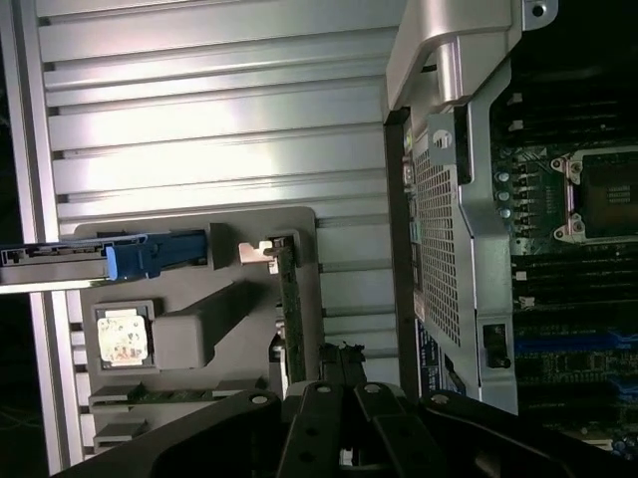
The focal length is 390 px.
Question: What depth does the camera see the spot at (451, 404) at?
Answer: Around 10.1 cm

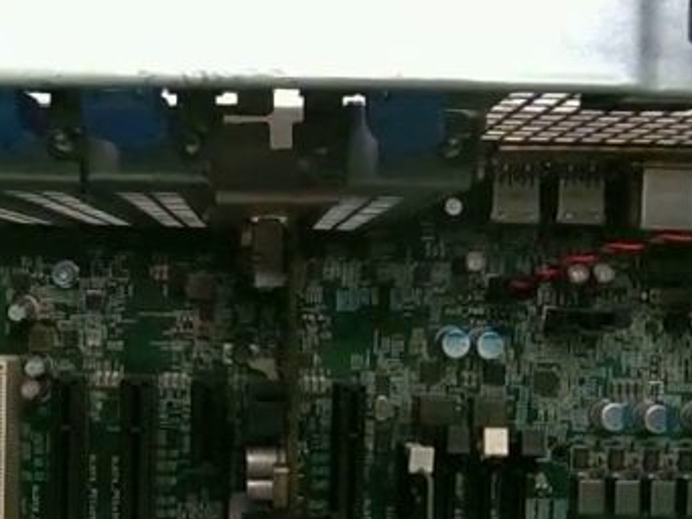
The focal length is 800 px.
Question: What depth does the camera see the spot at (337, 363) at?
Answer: Around 23.6 cm

